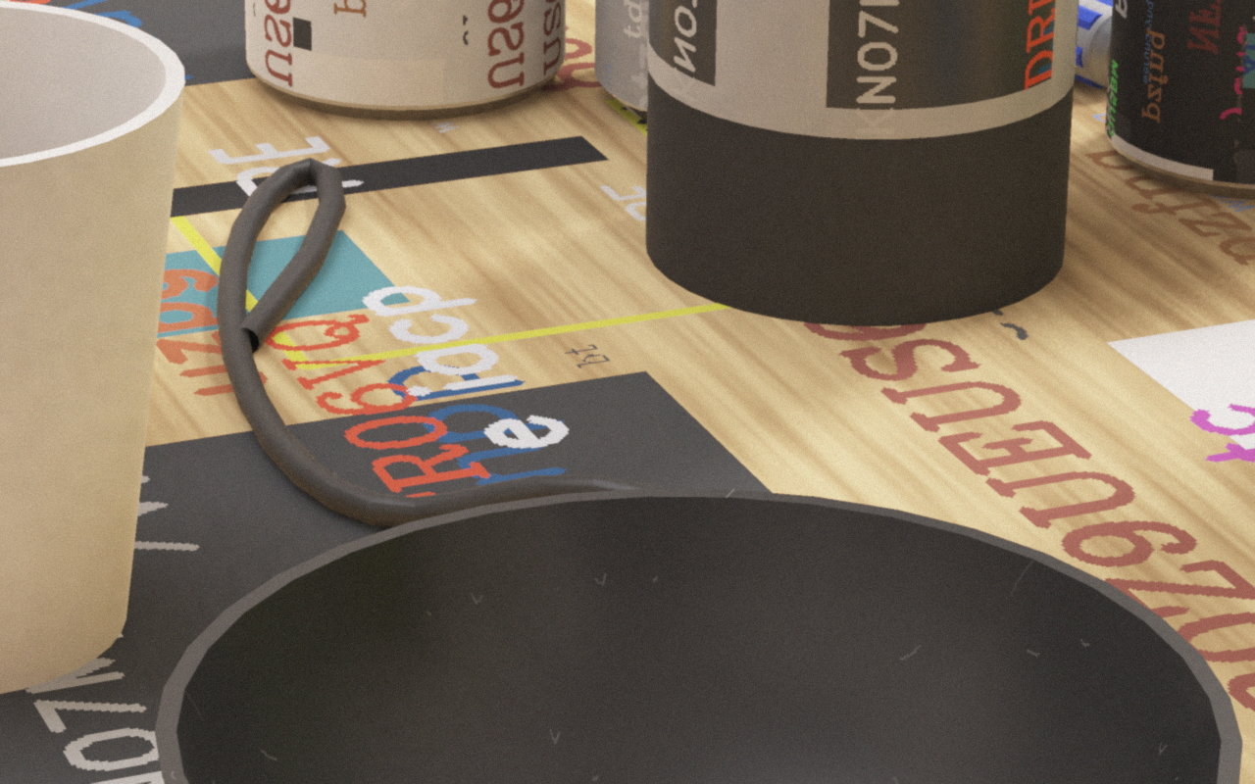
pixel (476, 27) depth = 96.4 centimetres
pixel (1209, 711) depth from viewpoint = 60.6 centimetres
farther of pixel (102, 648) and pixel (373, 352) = Pixel (373, 352)
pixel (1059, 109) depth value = 87.2 centimetres
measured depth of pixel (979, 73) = 84.9 centimetres
